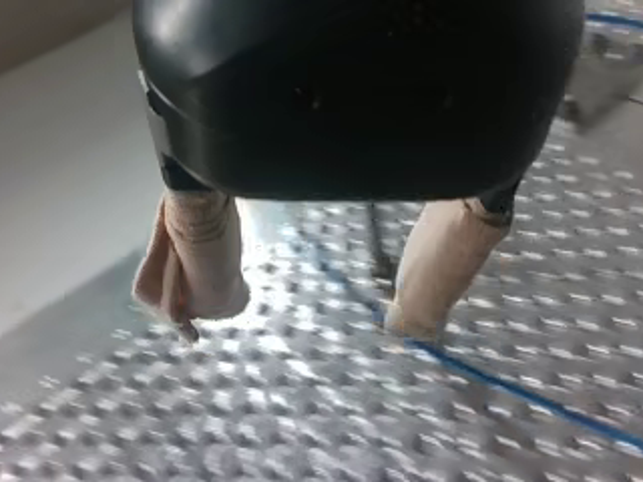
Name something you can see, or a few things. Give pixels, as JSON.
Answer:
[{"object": "cable", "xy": [539, 398]}]

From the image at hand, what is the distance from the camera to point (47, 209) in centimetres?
39.2

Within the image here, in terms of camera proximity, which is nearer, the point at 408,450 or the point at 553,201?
the point at 408,450

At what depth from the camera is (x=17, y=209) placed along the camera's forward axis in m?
0.397

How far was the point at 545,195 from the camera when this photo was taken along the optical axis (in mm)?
333

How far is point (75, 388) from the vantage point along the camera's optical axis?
28.1cm

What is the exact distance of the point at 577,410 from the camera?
24.1 cm

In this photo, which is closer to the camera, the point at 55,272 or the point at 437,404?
the point at 437,404

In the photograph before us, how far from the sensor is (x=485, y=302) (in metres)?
0.286

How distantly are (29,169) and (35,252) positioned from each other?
0.320ft

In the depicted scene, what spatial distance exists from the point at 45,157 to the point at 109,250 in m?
0.135

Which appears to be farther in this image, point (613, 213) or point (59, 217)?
point (59, 217)

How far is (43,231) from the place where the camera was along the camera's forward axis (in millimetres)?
375

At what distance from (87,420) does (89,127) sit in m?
0.268

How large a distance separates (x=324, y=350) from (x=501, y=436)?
0.273 ft

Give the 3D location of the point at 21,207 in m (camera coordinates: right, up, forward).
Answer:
(-0.199, 0.022, 0.397)

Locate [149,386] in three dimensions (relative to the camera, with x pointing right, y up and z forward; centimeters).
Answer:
(-7.9, -6.7, 27.6)

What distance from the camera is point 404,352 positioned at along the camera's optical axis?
27.1 cm
